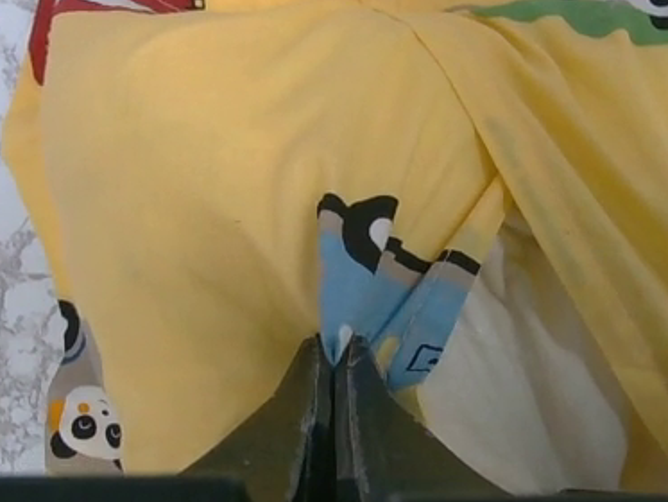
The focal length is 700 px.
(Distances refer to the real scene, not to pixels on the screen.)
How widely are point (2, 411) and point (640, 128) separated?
0.883 ft

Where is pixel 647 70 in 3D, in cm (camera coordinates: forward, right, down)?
(18.1, 8.1, -4.7)

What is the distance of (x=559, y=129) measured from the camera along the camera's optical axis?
0.174m

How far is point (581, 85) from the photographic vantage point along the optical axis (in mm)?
178

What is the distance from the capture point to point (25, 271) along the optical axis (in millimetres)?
304

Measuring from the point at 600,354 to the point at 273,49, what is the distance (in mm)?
105

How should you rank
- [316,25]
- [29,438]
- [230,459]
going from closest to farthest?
[230,459] → [316,25] → [29,438]

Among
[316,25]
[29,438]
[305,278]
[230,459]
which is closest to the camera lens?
[230,459]

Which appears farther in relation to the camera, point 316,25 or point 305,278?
point 316,25

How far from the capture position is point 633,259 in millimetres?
162

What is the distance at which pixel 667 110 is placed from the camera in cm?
17.8

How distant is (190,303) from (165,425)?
0.029 metres

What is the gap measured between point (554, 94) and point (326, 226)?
0.230 feet

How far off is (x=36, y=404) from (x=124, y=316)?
162 mm

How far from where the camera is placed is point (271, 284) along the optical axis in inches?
5.94

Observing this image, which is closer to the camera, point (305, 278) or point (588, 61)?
point (305, 278)

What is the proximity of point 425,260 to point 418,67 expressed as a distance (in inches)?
1.93

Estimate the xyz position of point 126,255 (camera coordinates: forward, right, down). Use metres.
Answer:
(0.162, -0.048, 0.001)

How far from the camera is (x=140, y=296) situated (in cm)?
16.1

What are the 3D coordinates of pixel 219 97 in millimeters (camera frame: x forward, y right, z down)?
(163, -26, -35)

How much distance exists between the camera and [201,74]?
6.61 inches

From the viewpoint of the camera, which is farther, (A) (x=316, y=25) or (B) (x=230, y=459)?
(A) (x=316, y=25)

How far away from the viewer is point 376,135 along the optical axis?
16.1cm
